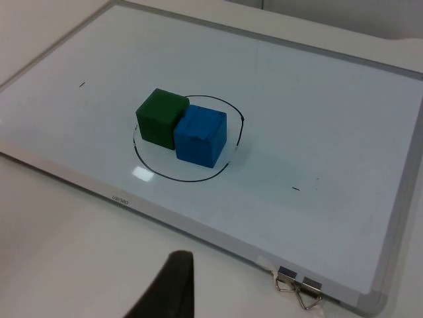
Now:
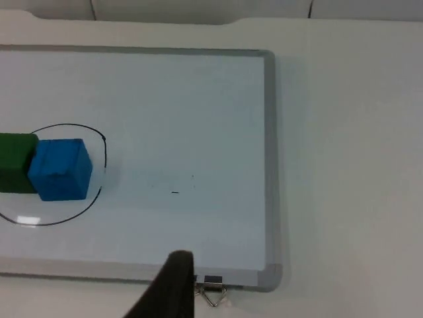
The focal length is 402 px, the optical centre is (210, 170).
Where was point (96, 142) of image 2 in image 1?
[234, 121]
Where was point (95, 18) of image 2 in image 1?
[262, 7]
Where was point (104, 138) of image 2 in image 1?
[242, 119]
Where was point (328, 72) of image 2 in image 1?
out of view
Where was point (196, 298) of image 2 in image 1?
[289, 295]
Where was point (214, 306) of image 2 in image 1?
[305, 309]
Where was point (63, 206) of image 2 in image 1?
[191, 168]
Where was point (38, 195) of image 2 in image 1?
[174, 152]
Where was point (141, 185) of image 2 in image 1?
[265, 172]
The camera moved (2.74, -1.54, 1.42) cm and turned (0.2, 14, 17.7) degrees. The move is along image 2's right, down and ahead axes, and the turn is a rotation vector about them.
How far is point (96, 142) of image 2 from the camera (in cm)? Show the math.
Match in image 1: (234, 121)
Lens distortion: small
Corrected for the turn = (234, 121) rotated by (-0.2, -14, -17.7) degrees = (120, 132)
Disparity in x = 120 - 96 = 24 px
Pixels from centre = 120 - 210 = -90 px
Depth = (focal length * move right - pixels from centre * move ahead) / disparity = (402 * 2.74 - (-90) * 1.42) / 24 = (1101.48 - (-127.8)) / 24 = 1229.28 / 24 = 51.2 cm
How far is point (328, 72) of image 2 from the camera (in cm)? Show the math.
Match in image 1: out of view, so can't triangulate
Depth by eye: about 59.2 cm
